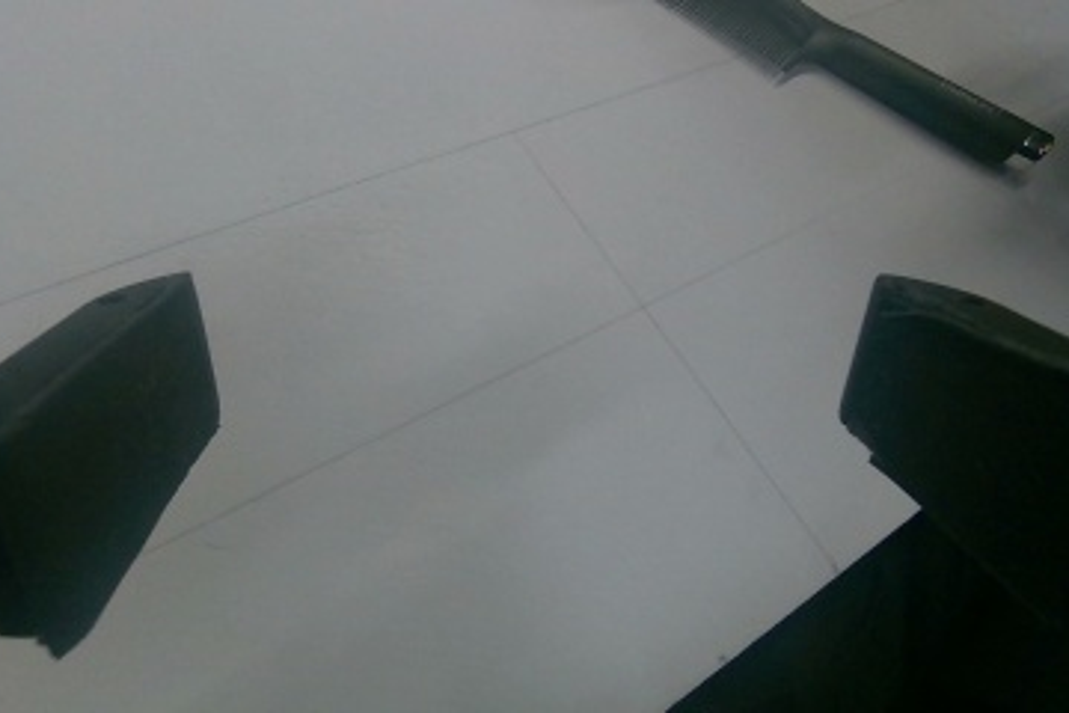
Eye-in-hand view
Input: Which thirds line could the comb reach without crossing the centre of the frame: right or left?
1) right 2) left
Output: 1)
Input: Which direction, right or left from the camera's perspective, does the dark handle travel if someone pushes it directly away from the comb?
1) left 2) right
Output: 2)
